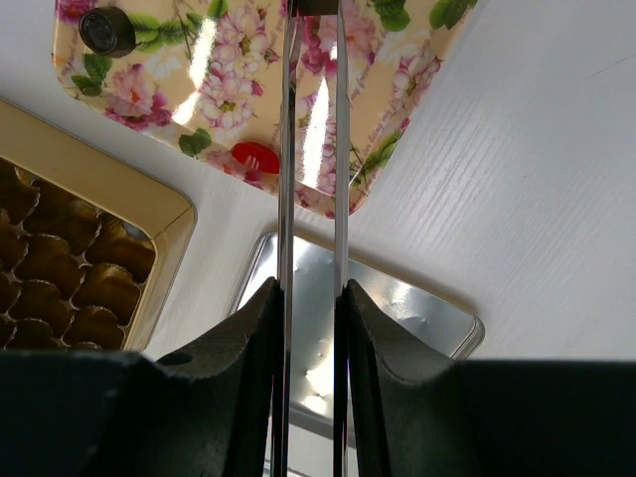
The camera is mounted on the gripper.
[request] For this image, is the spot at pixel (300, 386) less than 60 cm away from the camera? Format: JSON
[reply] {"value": true}
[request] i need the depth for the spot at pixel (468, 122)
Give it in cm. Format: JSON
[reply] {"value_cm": 23.4}
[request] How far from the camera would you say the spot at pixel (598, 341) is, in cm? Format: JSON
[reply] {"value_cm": 29.2}
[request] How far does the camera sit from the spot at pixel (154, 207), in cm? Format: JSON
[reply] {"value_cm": 25.2}
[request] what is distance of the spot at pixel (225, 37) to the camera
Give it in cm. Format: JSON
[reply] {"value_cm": 22.8}
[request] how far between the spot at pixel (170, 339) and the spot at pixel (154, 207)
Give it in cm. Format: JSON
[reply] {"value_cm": 15.0}
